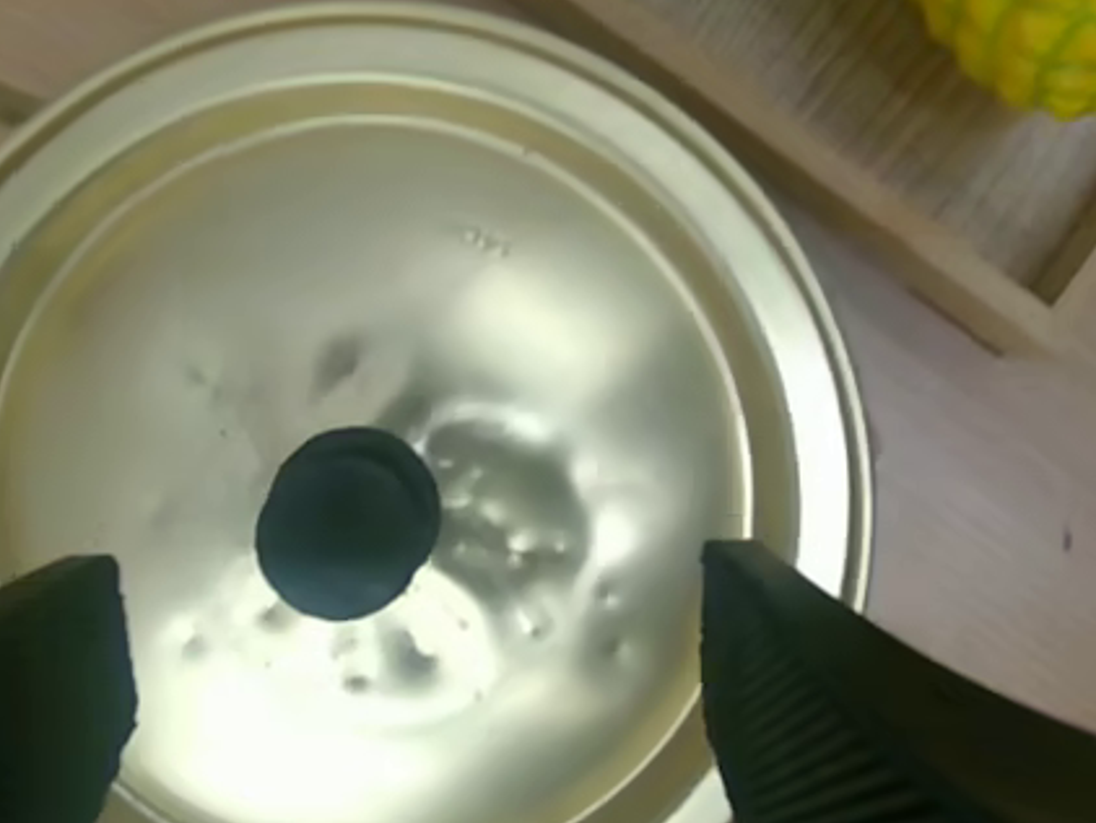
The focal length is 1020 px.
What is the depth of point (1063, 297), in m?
0.222
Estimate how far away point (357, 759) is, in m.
0.168
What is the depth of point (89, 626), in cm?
11.1
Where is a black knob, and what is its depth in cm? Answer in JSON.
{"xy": [346, 517], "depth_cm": 14.1}
